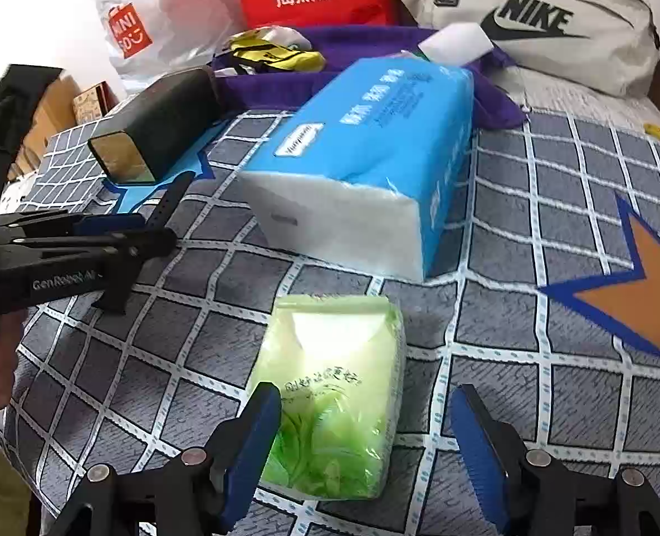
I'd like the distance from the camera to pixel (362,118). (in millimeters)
155 mm.
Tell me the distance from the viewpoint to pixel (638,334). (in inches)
4.5 in.
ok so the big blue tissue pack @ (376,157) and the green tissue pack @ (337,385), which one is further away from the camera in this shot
The big blue tissue pack.
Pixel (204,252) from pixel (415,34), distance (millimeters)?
377 mm.
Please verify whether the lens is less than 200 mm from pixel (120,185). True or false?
False.
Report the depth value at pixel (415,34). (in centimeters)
35.6 cm.
